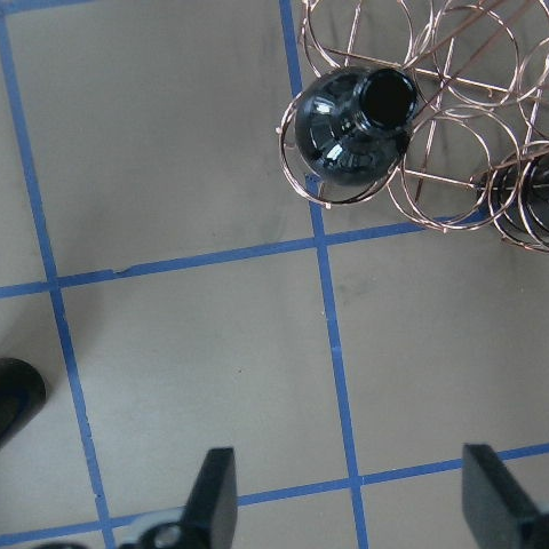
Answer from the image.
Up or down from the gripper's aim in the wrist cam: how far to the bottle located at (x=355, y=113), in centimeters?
Roughly 12.0 centimeters up.

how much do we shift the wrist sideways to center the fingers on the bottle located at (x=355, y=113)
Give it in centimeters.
That's 0.9 centimeters right.

